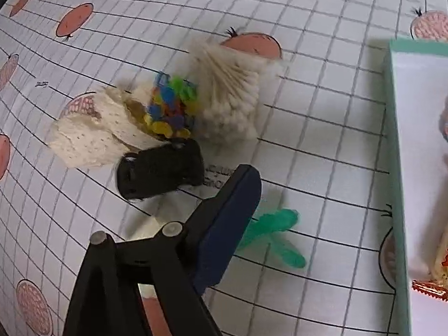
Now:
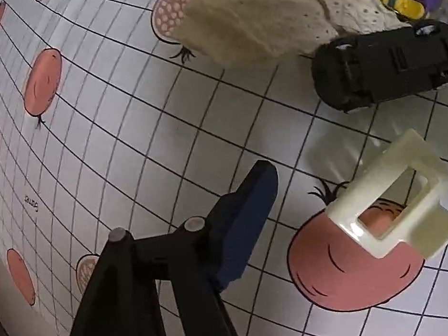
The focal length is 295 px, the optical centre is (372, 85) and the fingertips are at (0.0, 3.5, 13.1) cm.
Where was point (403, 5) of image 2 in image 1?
[159, 128]
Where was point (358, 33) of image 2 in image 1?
[139, 149]
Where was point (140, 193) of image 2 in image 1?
[49, 241]
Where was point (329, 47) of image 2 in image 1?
[124, 158]
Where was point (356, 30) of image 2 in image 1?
[137, 147]
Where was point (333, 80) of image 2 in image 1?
[123, 181]
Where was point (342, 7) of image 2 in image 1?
[121, 134]
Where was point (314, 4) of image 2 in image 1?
[106, 132]
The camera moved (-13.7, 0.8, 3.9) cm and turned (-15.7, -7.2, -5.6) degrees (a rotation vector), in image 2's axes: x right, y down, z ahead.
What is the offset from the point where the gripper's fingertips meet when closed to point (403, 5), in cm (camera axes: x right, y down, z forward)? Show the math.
In image 1: (159, 128)
Lens distortion: too large to triangulate
Depth ~ 13.6 cm
Right of the camera = (x - centre x) * depth / focal length = (403 - 372) * 13.6 / 295 = 1.4 cm
Down from the camera = (y - centre y) * depth / focal length = (5 - 85) * 13.6 / 295 = -3.7 cm
From the fingertips = (right, down, depth) - fingertips = (1.4, -3.7, 13.6) - (0.0, 3.5, 13.1) = (1.4, -7.2, 0.5) cm
Would closing now pinch that exact spot? no
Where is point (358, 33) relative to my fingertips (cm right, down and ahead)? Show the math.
In image 1: (139, 149)
Lens distortion: too large to triangulate
Depth ~ 13.8 cm
Right of the camera = (x - centre x) * depth / focal length = (358 - 372) * 13.8 / 295 = -0.7 cm
Down from the camera = (y - centre y) * depth / focal length = (33 - 85) * 13.8 / 295 = -2.4 cm
From the fingertips = (right, down, depth) - fingertips = (-0.7, -2.4, 13.8) - (0.0, 3.5, 13.1) = (-0.7, -5.9, 0.7) cm
Would closing now pinch that exact spot? no
